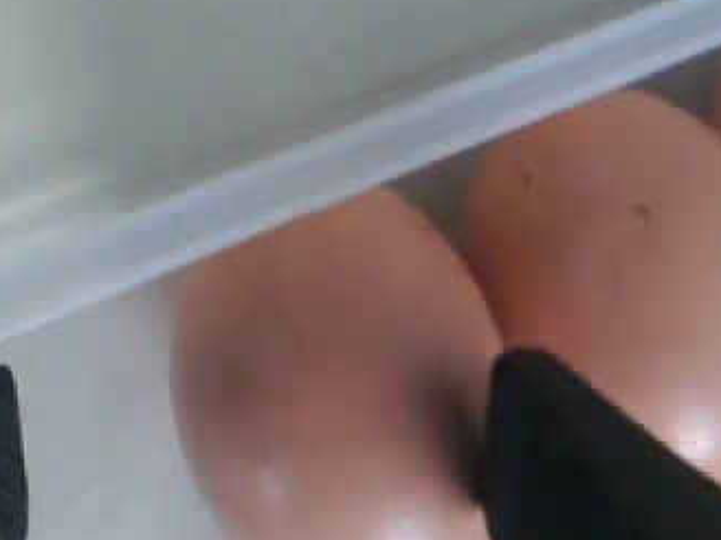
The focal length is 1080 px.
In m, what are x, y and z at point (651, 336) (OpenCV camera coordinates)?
(0.034, 0.007, 0.135)

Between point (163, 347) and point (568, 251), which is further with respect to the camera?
point (163, 347)

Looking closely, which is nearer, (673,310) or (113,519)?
(673,310)

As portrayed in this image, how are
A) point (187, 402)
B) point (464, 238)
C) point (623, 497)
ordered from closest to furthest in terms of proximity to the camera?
point (623, 497) < point (187, 402) < point (464, 238)

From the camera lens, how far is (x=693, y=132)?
14.7cm

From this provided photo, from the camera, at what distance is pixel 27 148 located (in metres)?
0.148

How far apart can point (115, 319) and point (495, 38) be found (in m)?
0.074

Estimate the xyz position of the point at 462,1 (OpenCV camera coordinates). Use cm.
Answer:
(1.6, -4.2, 17.0)

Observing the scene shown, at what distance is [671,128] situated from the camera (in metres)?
0.144

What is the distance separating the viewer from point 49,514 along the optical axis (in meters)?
0.158

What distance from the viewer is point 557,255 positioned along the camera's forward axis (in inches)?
5.35

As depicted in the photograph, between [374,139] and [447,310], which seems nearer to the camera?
[447,310]

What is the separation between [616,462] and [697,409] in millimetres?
45

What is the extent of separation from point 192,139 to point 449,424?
58 millimetres

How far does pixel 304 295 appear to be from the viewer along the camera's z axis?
12.4cm

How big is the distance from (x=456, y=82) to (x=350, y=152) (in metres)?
0.021

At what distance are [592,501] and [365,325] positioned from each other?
3.7 centimetres

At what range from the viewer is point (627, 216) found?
0.135 m

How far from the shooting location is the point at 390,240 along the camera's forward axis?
133 millimetres

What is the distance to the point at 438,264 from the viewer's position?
5.36 inches

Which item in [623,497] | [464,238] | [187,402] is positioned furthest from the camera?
[464,238]

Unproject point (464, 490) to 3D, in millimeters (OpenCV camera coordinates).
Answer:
(11, 24, 127)
